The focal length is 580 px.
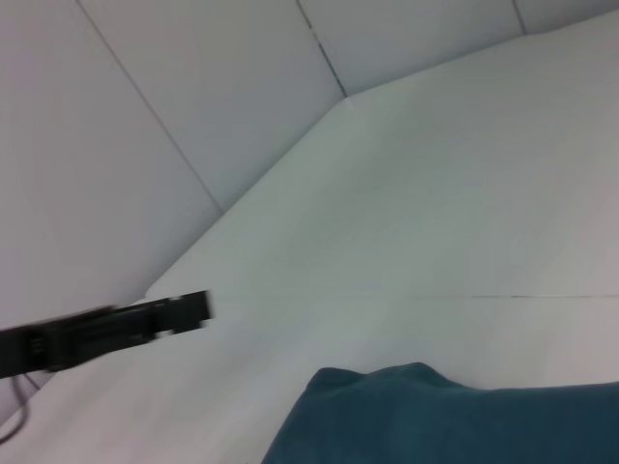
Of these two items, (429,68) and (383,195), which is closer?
(383,195)

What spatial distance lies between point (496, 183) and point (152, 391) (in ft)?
1.336

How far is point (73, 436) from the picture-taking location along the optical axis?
618mm

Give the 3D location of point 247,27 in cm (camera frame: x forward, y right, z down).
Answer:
(103.0, -11.8, -36.2)

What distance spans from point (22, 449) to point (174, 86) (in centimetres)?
56.2

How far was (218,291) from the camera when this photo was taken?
730 millimetres

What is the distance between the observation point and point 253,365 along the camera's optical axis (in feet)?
1.774

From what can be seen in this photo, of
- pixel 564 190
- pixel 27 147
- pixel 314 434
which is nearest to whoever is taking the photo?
pixel 314 434

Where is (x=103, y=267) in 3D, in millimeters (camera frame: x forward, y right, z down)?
(864, -309, 48)

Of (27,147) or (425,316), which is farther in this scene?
(27,147)

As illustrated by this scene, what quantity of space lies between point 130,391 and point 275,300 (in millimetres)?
184

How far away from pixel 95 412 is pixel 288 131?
25.01 inches

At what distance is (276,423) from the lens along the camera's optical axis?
45.4 centimetres

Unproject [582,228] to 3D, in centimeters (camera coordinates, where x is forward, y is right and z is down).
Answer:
(45.5, 20.6, -0.5)

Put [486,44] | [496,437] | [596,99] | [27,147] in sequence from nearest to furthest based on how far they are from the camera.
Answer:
[496,437], [596,99], [27,147], [486,44]

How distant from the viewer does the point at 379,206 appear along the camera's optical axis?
681mm

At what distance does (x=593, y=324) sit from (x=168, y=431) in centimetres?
36.2

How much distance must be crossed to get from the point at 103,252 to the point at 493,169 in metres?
0.563

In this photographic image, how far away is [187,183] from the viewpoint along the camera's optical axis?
0.957 meters

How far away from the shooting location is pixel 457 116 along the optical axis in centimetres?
78.5

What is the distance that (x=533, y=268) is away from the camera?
1.465 feet

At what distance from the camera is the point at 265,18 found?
1056 millimetres
